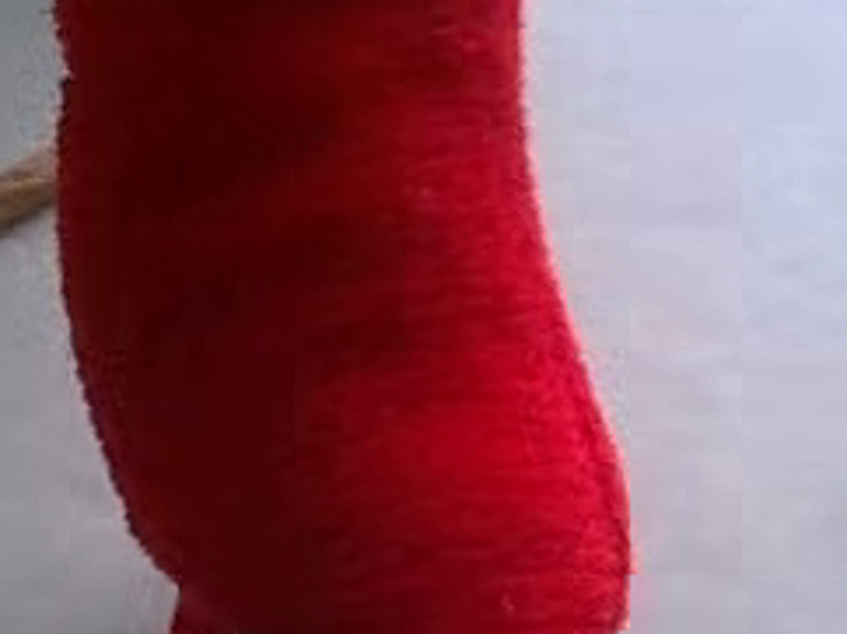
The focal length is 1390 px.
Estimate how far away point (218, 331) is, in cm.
8.0
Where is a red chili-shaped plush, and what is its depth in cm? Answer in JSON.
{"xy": [358, 450], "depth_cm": 7.6}
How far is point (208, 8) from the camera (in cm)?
7.9
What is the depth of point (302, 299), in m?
0.08
